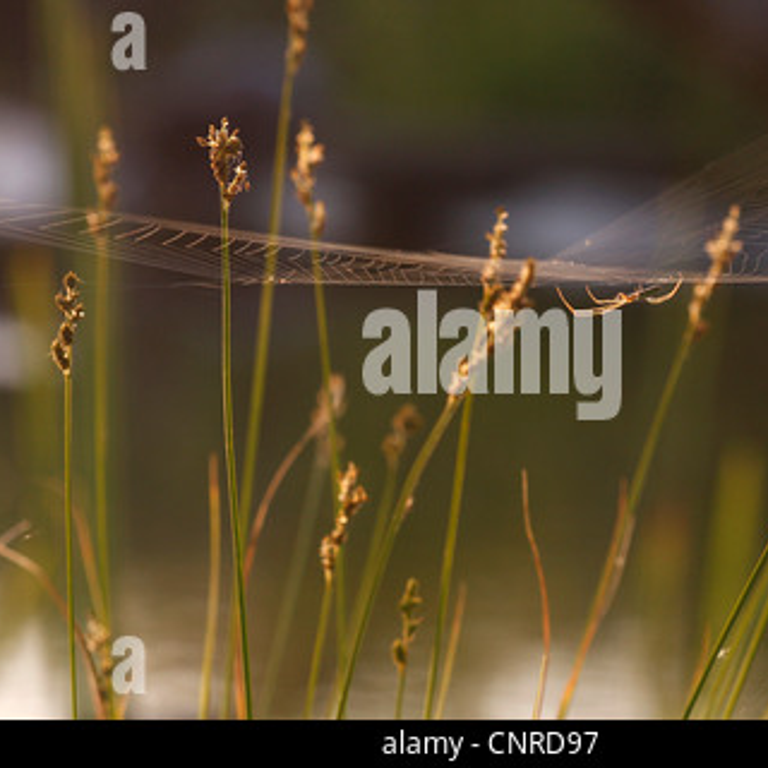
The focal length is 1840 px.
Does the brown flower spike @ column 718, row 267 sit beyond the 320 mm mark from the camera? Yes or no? Yes.
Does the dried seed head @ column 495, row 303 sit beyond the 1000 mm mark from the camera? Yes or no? No.
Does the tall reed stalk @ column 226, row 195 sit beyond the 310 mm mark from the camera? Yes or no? Yes.
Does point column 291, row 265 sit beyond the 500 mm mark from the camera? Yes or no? Yes.
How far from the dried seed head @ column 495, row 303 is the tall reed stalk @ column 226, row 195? 70 mm.
